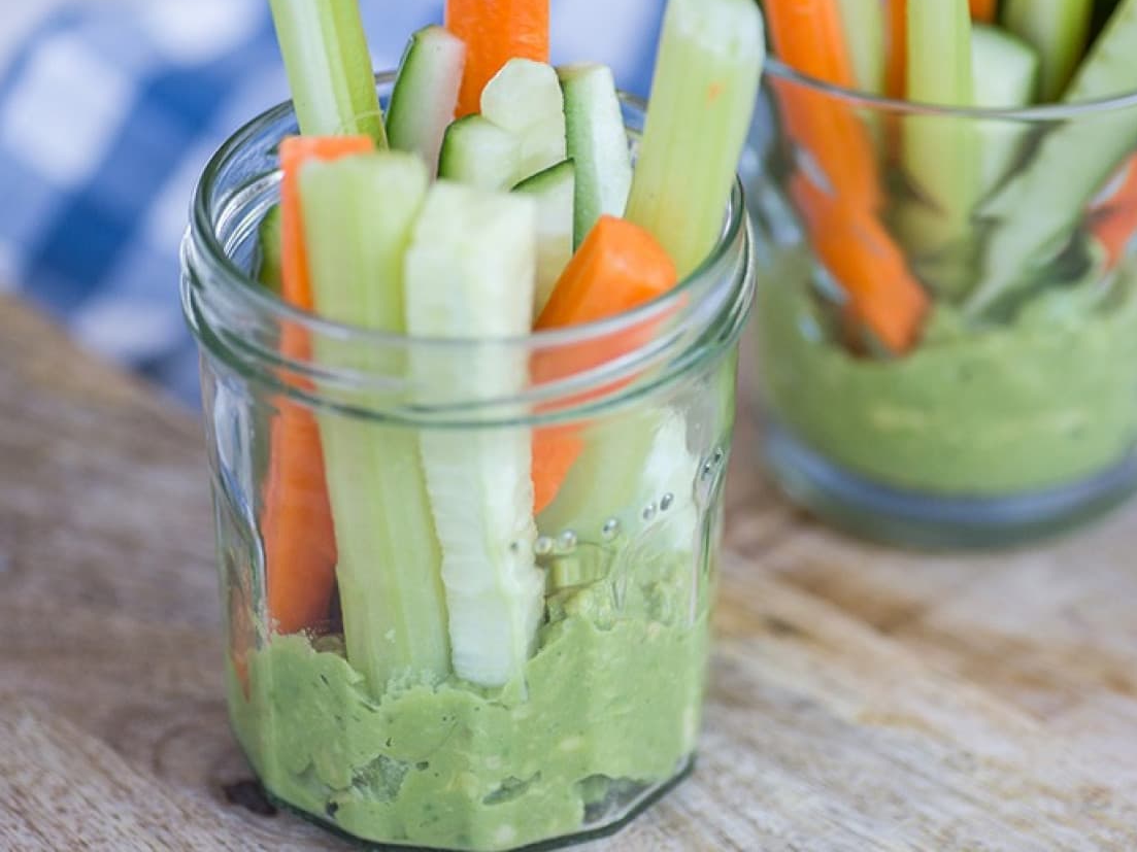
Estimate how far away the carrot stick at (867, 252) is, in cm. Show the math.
Edge pixels: (800, 173), (906, 351)
True span ~ 3.0 cm
Apparent span = sqrt((906 - 800)**2 + (351 - 173)**2) = 207 px
Focal length ~ 3750 px
Distance = focal length * true span / apparent span = 3750 * 3.0 / 207 = 54.3 cm
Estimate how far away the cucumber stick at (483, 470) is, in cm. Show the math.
Edge pixels: (465, 184), (477, 686)
True span ~ 6.0 cm
Apparent span = sqrt((477 - 465)**2 + (686 - 184)**2) = 502 px
Distance = focal length * true span / apparent span = 3750 * 6.0 / 502 = 44.8 cm
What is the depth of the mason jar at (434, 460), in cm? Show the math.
Edge pixels: (289, 106), (289, 809)
True span ~ 8.7 cm
Apparent span = 809 - 106 = 703 px
Distance = focal length * true span / apparent span = 3750 * 8.7 / 703 = 46.4 cm
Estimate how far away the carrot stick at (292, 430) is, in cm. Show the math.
Edge pixels: (326, 137), (305, 627)
True span ~ 6.0 cm
Apparent span = sqrt((326 - 305)**2 + (627 - 137)**2) = 490 px
Distance = focal length * true span / apparent span = 3750 * 6.0 / 490 = 45.9 cm
